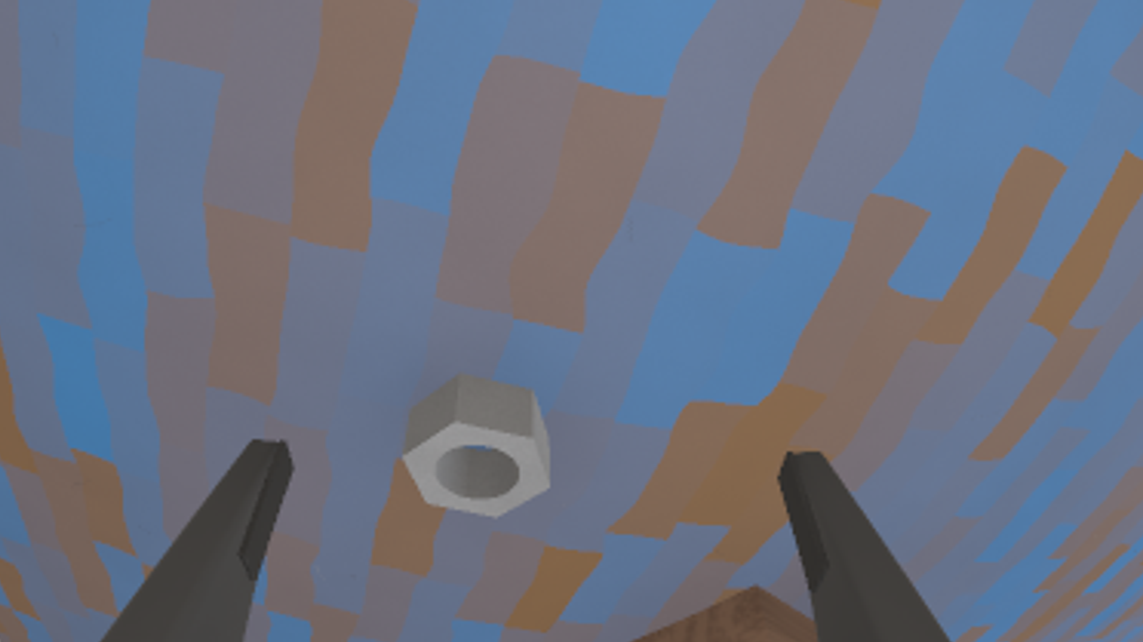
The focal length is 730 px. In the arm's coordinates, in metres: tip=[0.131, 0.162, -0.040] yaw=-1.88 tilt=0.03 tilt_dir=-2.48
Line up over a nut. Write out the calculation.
Nut: pixel (477, 468)
Spot straight below the gripper: (534, 379)
Offset right in the image ≈ -0.011 m
Offset up in the image ≈ -0.020 m
Image right, in the arm's axes = (cos(yaw), sin(yaw)) = (cos(-1.88), sin(-1.88)) = (-0.304, -0.953)
Image up, in the arm's axes = (-sin(yaw), cos(yaw)) = (0.953, -0.304)
Move = offset right × image right + offset up × image up = -0.011 × (-0.304, -0.953) + (-0.020) × (0.953, -0.304) = (-0.016, 0.017) m
New position = tip + move = (0.131, 0.162) + (-0.016, 0.017) = (0.115, 0.179) m
Length of the move = √((-0.016)² + 0.017²) = 0.023 m
Lined up to begin with (within 0.02 m)? 0.023 ≥ 0.02, so no
